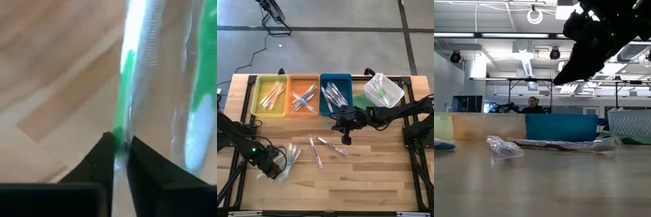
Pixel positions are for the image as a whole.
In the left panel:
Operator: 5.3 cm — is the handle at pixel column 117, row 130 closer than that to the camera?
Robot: no
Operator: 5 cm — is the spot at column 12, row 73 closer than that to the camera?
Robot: no
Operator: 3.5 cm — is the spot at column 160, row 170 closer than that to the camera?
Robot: no
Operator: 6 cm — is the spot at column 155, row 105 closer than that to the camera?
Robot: no
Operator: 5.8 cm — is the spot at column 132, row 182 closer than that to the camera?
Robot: no
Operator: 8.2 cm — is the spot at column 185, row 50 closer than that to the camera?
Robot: no
